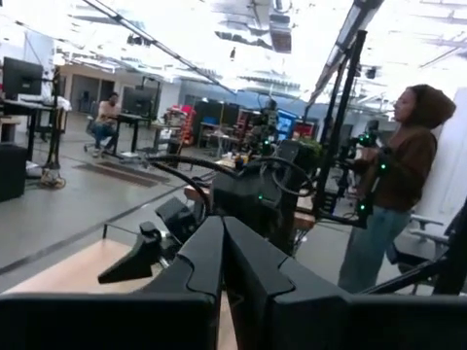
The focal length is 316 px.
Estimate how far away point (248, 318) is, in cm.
7.3
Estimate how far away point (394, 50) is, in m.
4.418
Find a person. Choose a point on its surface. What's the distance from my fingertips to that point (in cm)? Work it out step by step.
Where the fingertips would meet: at (227, 232), depth ≈ 11.0 cm
Person: at (397, 185), depth ≈ 178.2 cm
Forward = object depth - fingertip depth = 178.2 - 11.0 = 167.2 cm
Right of the fingertips ≈ 112.4 cm
Down from the fingertips ≈ 2.5 cm
Straight-line distance = sqrt(forward^2 + right^2 + down^2) = sqrt(167.2^2 + 112.4^2 + 2.5^2) = 201.5 cm
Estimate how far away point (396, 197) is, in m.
1.797
